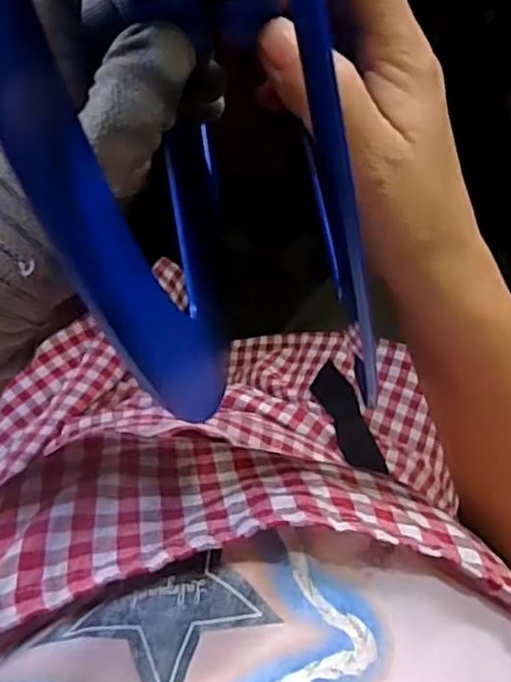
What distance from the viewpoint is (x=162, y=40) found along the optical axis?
7.24 inches

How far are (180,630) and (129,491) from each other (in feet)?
0.226

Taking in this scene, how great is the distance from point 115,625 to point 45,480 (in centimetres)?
8.9

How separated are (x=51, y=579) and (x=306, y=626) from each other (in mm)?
87

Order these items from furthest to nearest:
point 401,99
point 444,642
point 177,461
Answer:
1. point 177,461
2. point 444,642
3. point 401,99

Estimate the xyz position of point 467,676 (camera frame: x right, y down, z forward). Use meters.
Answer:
(0.070, 0.110, 0.223)

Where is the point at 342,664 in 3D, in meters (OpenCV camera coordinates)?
(0.028, 0.103, 0.219)

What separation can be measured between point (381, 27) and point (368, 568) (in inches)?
7.30

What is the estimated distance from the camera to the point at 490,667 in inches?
8.89

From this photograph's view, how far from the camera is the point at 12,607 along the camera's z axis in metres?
0.216

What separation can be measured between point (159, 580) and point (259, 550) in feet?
0.115

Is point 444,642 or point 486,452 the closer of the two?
point 444,642

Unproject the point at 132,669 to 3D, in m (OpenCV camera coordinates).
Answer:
(-0.037, 0.099, 0.209)

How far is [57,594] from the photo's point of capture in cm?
21.7

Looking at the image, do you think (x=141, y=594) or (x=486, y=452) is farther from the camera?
(x=486, y=452)

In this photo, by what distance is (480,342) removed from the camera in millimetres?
248

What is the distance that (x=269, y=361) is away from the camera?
622 millimetres

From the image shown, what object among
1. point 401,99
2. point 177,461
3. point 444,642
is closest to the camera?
point 401,99

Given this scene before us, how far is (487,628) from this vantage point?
0.768 feet

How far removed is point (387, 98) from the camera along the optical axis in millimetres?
207

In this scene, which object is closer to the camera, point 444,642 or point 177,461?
point 444,642

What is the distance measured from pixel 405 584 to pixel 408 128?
15.9cm

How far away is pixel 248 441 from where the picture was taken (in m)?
0.411
